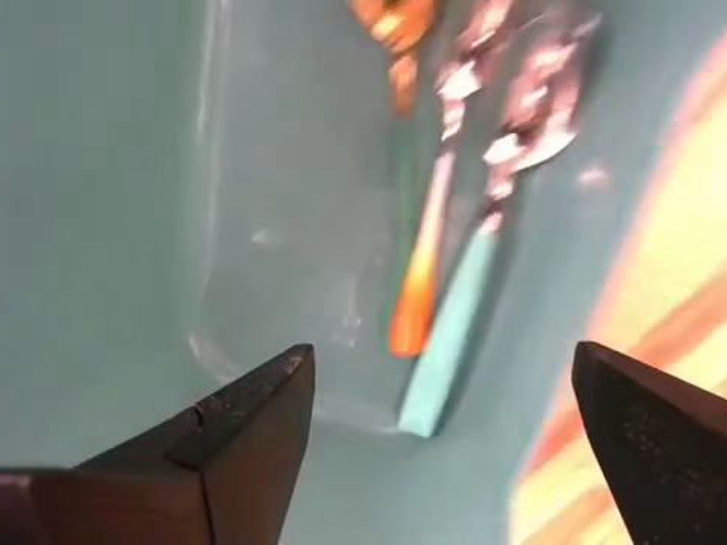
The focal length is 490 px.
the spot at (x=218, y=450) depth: 6.4cm
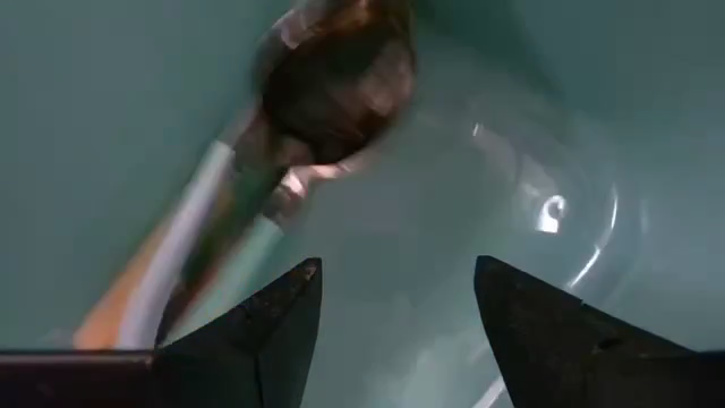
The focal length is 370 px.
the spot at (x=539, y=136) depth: 16.4cm
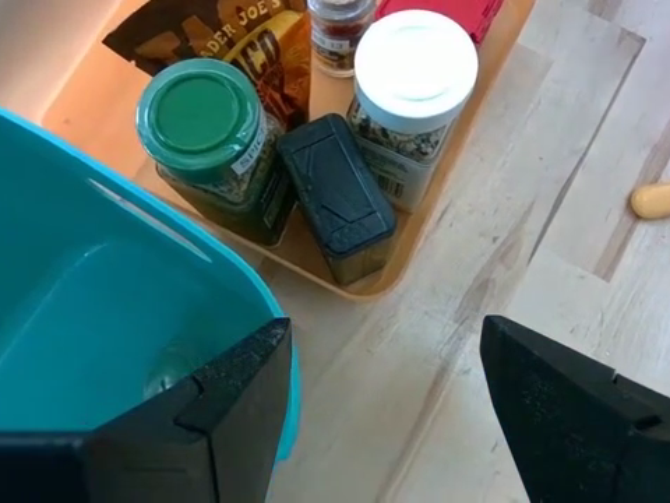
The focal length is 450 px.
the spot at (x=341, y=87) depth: 27.9cm
